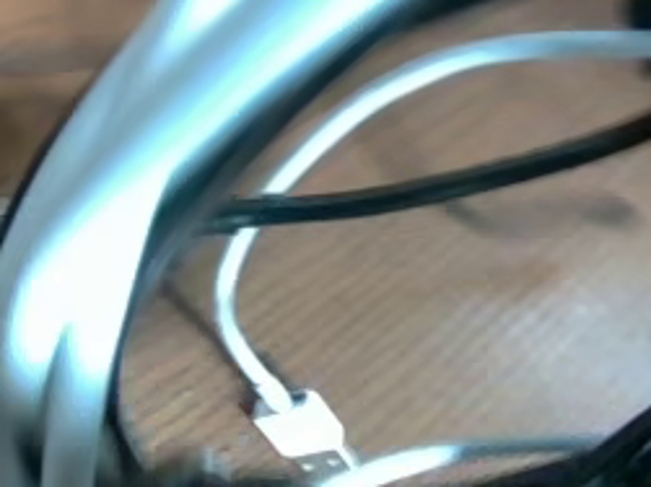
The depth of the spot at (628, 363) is 28.4 cm.
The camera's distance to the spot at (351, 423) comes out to 19.8 cm.
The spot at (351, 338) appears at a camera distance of 20.0 cm.
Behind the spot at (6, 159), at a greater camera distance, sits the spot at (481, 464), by 8.3 cm.
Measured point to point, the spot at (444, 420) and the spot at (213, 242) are 8.5 cm apart.
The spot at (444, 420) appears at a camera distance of 22.1 cm.
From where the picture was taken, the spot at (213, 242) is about 17.5 cm away.
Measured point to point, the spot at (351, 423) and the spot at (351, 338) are 2.0 cm apart.
